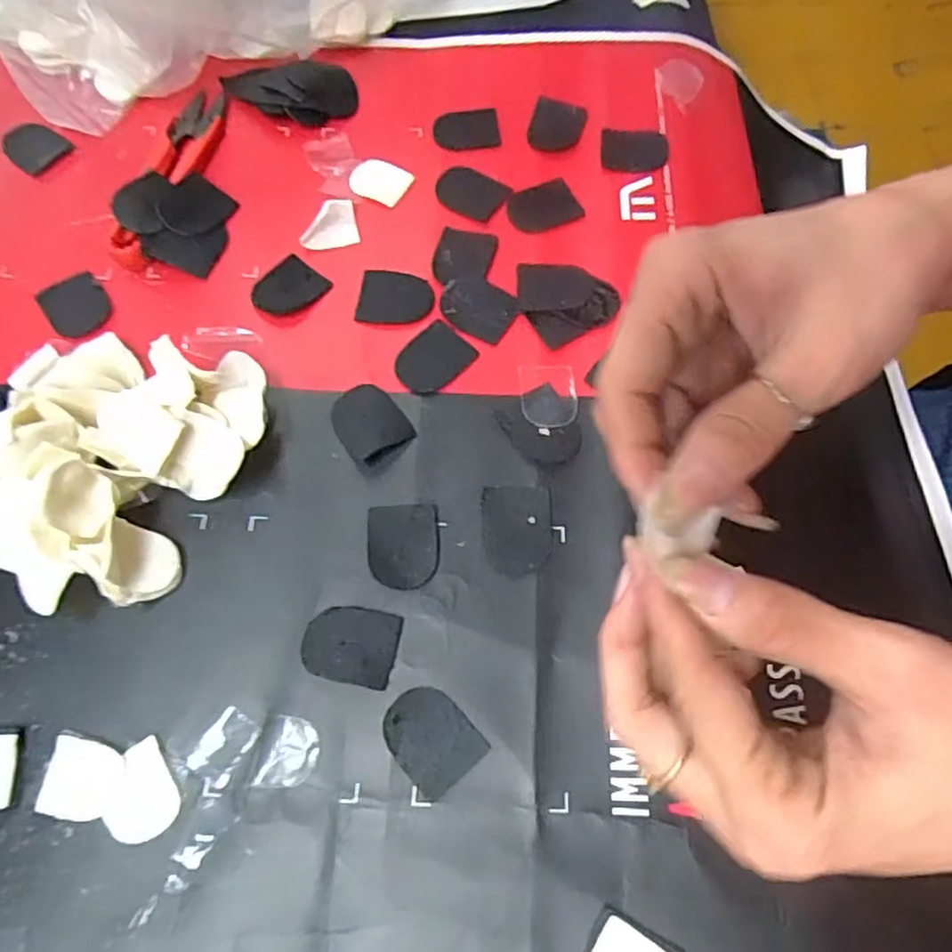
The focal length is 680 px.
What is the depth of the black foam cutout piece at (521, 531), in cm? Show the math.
Edges: (516, 486), (516, 578)
Physical size ≈ 3.6 cm
Size in the image = 578 - 486 = 92 px
Distance = focal length · physical size / size in the image = 680 · 3.6 / 92 = 26.6 cm
